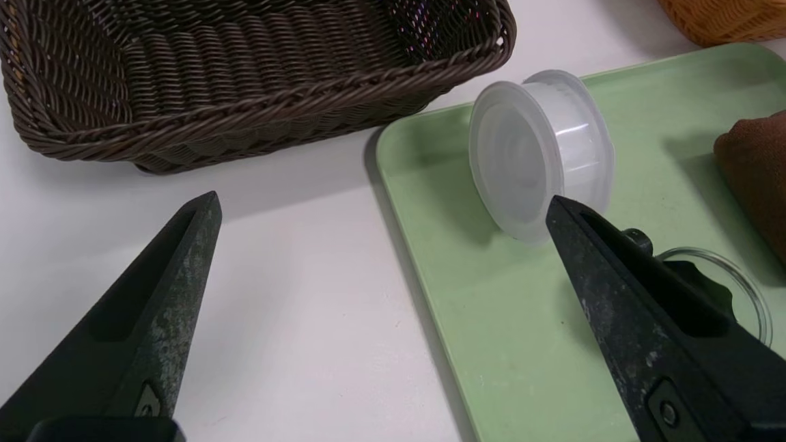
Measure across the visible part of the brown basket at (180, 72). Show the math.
True size ≈ 27.3 cm
Opposite edges: (3, 72), (485, 72)
Size in pixels = 485 - 3 = 482 px
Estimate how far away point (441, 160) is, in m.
0.348
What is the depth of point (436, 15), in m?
0.335
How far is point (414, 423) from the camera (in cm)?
27.6
